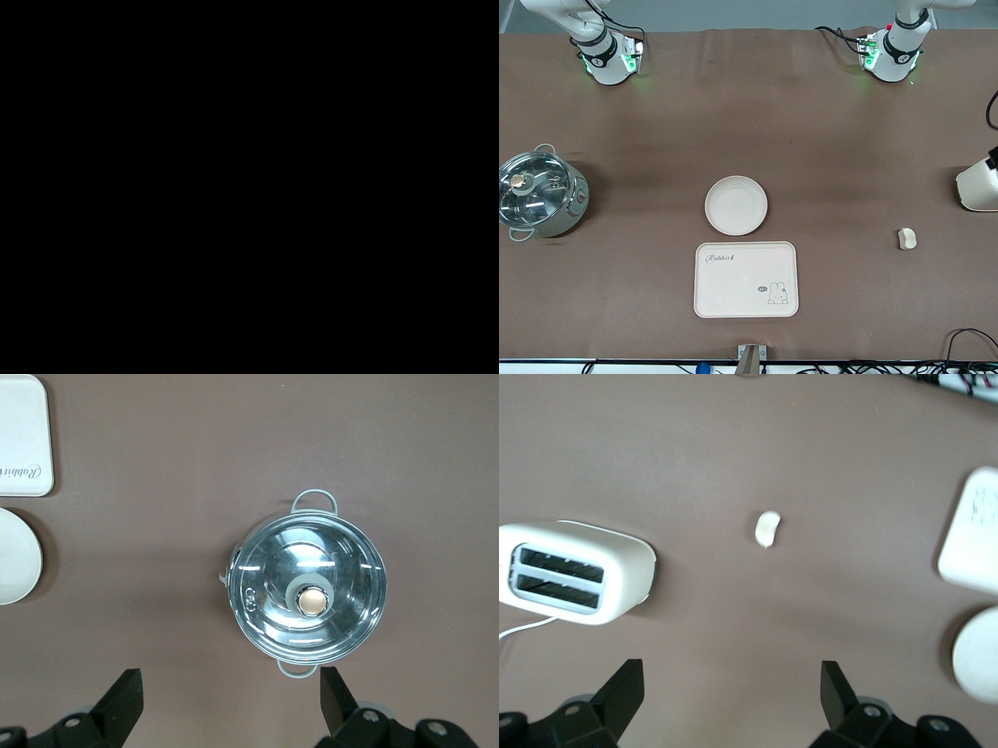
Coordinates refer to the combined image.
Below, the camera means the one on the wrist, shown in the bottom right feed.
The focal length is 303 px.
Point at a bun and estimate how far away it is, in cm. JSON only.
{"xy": [766, 530], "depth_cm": 58.4}
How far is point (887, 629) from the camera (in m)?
0.625
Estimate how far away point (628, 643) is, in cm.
63.8
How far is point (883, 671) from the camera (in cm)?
63.8
